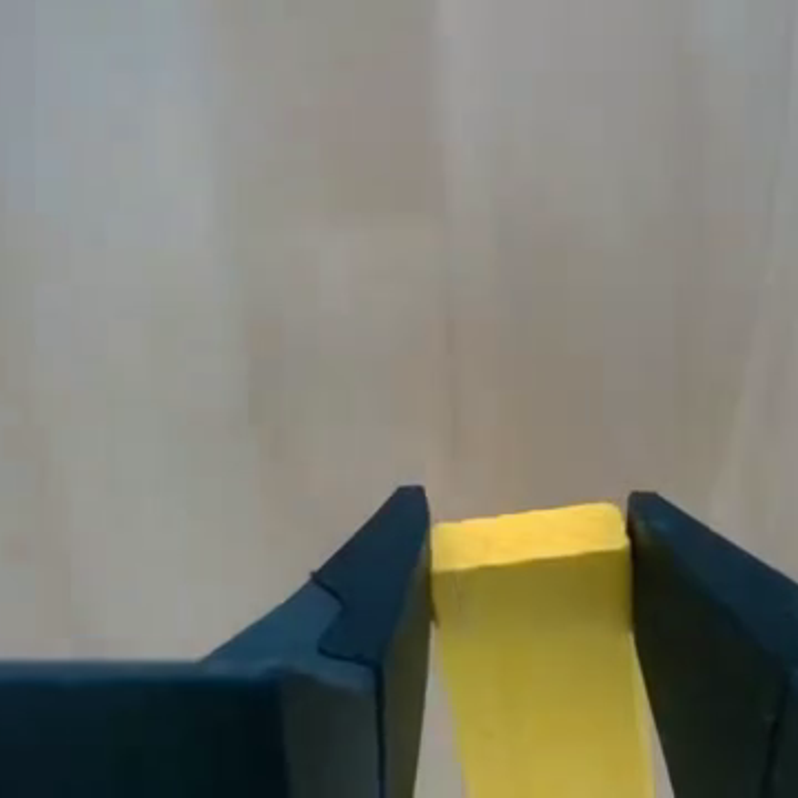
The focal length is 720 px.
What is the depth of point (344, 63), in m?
0.154
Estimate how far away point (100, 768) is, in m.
0.036
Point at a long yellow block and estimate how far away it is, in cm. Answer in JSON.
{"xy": [533, 577], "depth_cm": 9.3}
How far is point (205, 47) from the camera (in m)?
0.152
